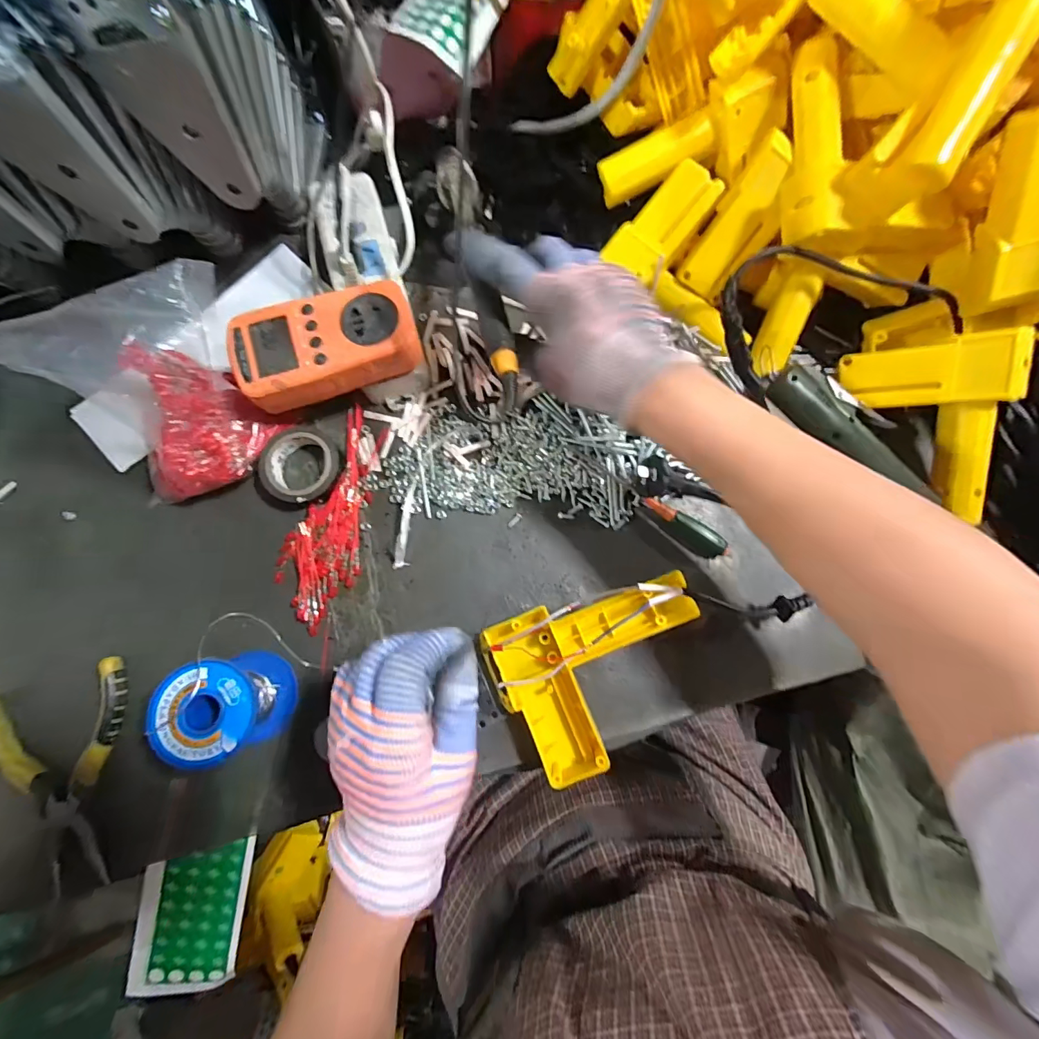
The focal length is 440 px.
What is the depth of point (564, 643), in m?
0.289
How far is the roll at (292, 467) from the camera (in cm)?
35.1
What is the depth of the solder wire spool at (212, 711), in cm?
29.5
